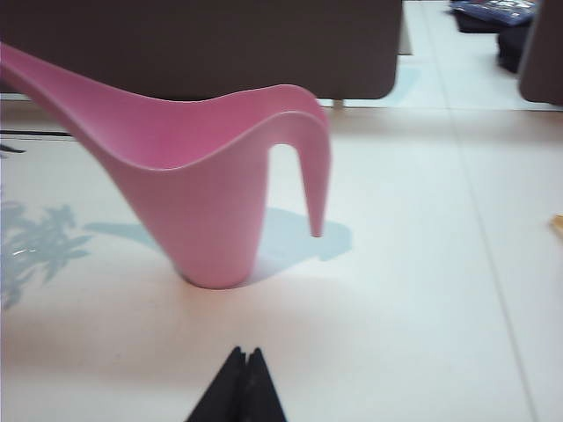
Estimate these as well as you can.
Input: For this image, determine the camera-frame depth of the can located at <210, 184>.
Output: I'd say 31.6 cm.
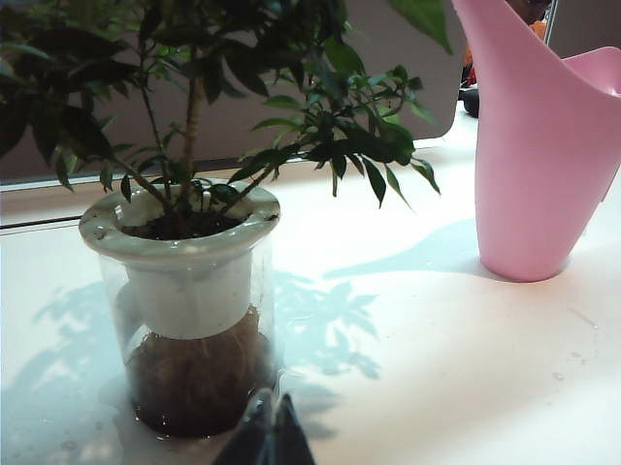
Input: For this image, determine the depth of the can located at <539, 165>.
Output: I'd say 37.4 cm.
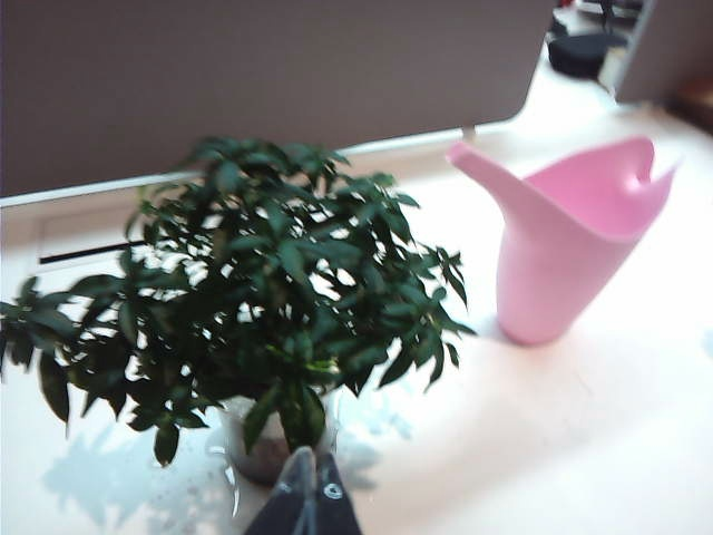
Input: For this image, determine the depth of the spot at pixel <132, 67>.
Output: I'd say 64.1 cm.
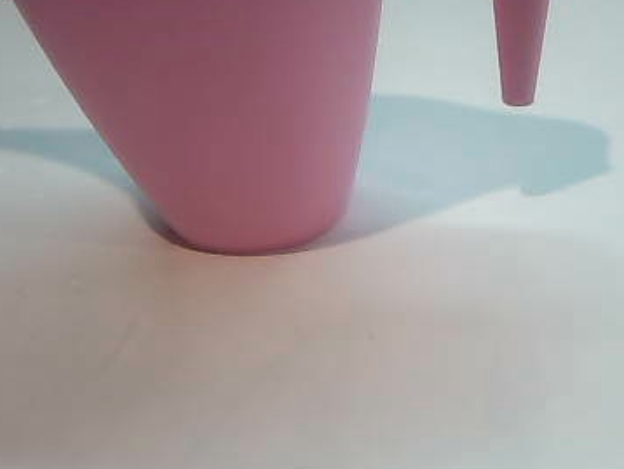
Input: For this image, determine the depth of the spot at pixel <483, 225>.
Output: I'd say 33.6 cm.
